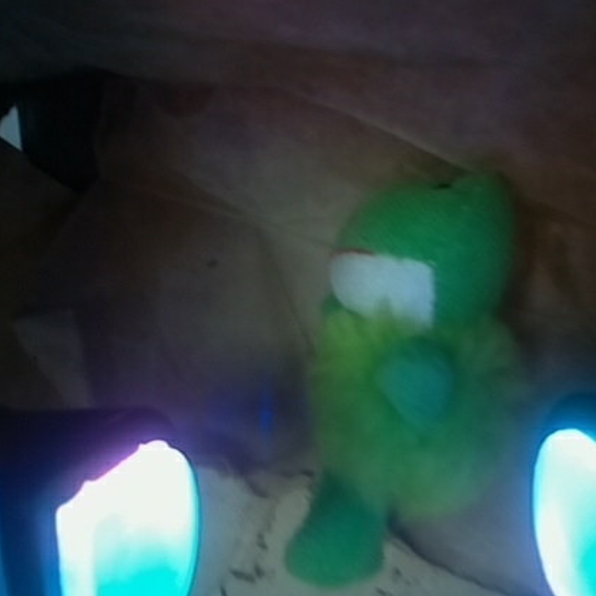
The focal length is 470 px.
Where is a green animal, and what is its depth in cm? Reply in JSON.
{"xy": [415, 381], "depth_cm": 7.5}
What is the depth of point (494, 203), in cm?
8.6
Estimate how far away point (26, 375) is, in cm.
11.2
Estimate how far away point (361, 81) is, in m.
0.090
